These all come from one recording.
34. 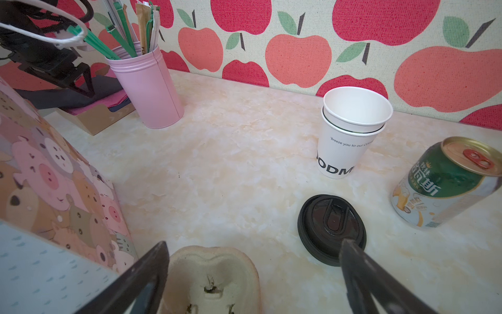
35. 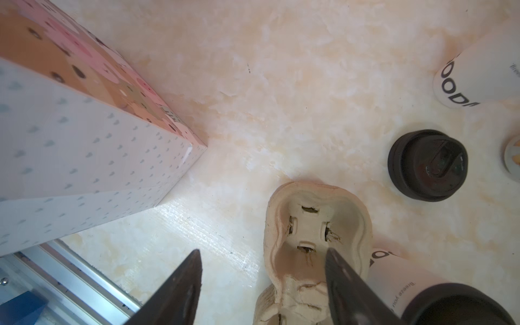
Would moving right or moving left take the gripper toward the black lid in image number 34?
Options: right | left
right
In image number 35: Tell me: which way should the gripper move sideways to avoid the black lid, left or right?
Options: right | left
left
